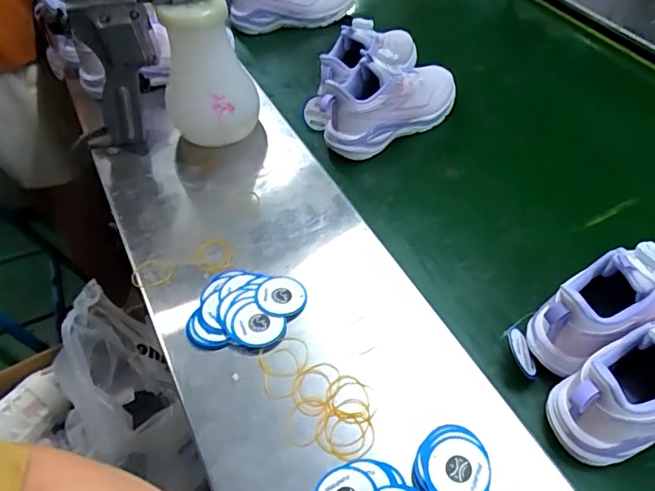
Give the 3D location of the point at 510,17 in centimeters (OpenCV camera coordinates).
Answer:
(35.6, -44.5, 97.6)

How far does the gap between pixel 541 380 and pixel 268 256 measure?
0.986ft

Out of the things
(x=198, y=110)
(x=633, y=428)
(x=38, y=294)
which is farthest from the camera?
(x=38, y=294)

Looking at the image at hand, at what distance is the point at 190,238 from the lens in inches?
22.94

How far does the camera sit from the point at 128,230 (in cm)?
59.6

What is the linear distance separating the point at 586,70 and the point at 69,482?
2.710 ft

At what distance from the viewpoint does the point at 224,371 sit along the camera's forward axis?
0.476 m

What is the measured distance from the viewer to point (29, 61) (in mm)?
975

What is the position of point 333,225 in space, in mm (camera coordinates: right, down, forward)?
(8, -23, 587)

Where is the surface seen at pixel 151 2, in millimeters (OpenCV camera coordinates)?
(-180, -254, 568)

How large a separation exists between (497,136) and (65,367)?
2.058 feet

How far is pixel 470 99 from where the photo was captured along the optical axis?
0.786m

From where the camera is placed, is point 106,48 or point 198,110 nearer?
point 106,48

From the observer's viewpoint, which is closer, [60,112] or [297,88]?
[297,88]

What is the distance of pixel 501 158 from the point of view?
2.190ft

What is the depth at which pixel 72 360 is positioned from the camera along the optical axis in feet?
2.151

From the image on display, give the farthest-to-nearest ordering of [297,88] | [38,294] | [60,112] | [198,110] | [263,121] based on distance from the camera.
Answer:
[38,294], [60,112], [297,88], [263,121], [198,110]

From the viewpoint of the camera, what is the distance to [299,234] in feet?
1.894

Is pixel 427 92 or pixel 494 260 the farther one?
pixel 427 92

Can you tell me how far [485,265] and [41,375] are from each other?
0.711 m

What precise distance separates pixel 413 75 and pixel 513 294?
0.322m

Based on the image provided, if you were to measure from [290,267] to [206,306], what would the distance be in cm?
8.9

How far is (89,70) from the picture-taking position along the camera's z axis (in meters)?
0.728
